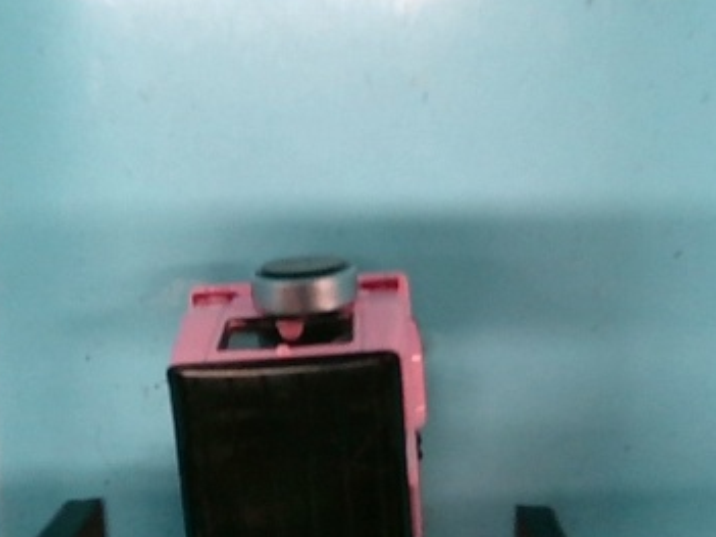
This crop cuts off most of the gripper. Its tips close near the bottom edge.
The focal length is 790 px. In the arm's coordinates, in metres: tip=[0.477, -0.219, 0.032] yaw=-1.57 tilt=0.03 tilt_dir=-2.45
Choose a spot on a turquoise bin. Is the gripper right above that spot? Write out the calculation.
Turquoise bin: at (623, 47)
Going straight down, the gripper lands at: (316, 533)
Gap right in the picture: about 0.075 m
Gap up in the picture: about 0.101 m
Picture right, in the arm's axes = (cos(yaw), sin(yaw)) = (cos(-1.57), sin(-1.57)) = (0.001, -1.000)
Picture up, in the arm's axes = (-sin(yaw), cos(yaw)) = (1.000, 0.001)
Move = gap right * picture right + gap up * picture up = 0.075 * (0.001, -1.000) + 0.101 * (1.000, 0.001) = (0.101, -0.075) m
New position = tip + move = (0.477, -0.219) + (0.101, -0.075) = (0.578, -0.294) m
Distance to move = sqrt(0.101^2 + (-0.075)^2) = 0.126 m
Lined up (within 0.02 m)? 0.126 >= 0.02, so no
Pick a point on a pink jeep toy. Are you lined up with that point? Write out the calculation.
Pink jeep toy: at (296, 386)
Going straight down, the gripper lands at: (316, 533)
Gap right in the picture: about -0.002 m
Gap up in the picture: about 0.037 m
Picture right, in the arm's axes = (cos(yaw), sin(yaw)) = (cos(-1.57), sin(-1.57)) = (0.001, -1.000)
Picture up, in the arm's axes = (-sin(yaw), cos(yaw)) = (1.000, 0.001)
Move = gap right * picture right + gap up * picture up = -0.002 * (0.001, -1.000) + 0.037 * (1.000, 0.001) = (0.037, 0.002) m
New position = tip + move = (0.477, -0.219) + (0.037, 0.002) = (0.514, -0.217) m
Distance to move = sqrt(0.037^2 + 0.002^2) = 0.037 m
Lined up (within 0.02 m)? 0.037 >= 0.02, so no
